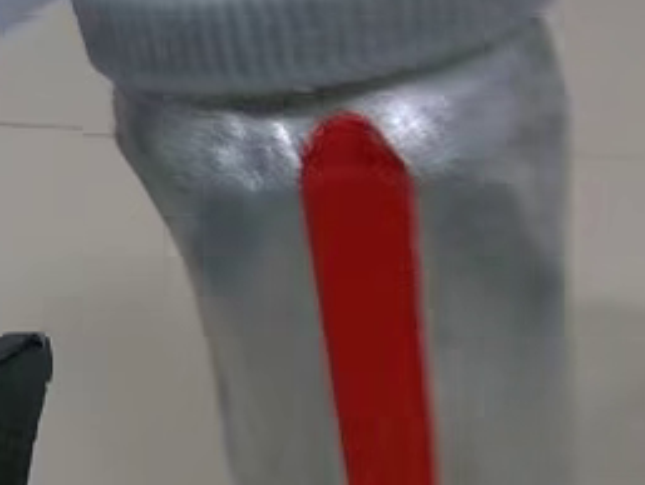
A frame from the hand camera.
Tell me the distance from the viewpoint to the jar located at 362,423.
11.7 centimeters

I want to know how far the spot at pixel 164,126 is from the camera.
10.8 centimeters

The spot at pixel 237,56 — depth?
10.0 centimeters

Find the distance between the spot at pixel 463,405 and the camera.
12.1 centimeters

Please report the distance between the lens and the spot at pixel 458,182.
10.7 centimeters

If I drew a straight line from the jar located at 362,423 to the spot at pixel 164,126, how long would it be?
4.1 centimeters

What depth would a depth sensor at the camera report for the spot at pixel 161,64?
10.4 centimeters

